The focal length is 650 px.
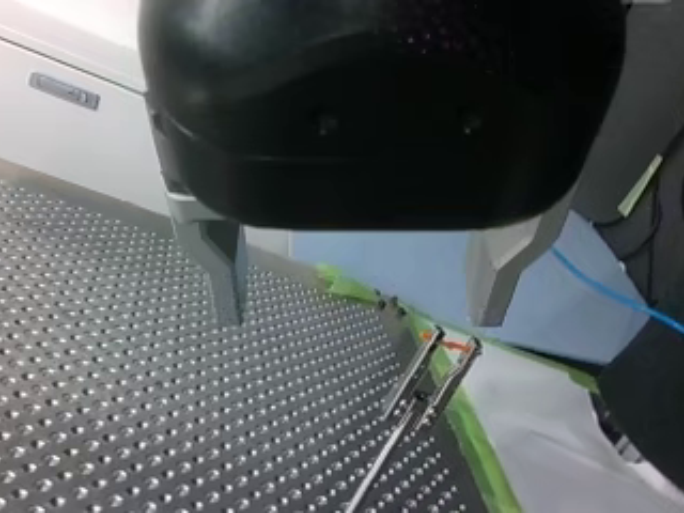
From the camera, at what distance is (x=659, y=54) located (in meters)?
1.28

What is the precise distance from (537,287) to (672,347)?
26.8cm

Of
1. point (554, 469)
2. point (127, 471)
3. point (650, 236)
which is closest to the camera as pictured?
point (127, 471)

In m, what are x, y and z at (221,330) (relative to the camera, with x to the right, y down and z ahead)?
(-0.112, 0.068, 0.596)

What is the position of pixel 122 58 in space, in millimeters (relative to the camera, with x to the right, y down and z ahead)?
(-410, -370, 1212)

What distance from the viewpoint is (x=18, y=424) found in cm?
38.3

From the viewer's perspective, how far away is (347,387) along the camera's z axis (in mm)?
606

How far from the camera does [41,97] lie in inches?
44.00

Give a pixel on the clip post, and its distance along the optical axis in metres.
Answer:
[411, 379], 0.365 metres

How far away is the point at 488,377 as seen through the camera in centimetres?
79.3

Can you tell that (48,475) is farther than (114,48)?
No

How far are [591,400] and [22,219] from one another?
0.77 meters

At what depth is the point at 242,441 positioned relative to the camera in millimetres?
467

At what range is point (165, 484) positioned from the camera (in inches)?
15.51

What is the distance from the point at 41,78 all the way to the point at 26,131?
0.10 metres

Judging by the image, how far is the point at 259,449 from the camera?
0.47m

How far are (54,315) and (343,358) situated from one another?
28.1 centimetres

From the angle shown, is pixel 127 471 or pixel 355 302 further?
pixel 355 302
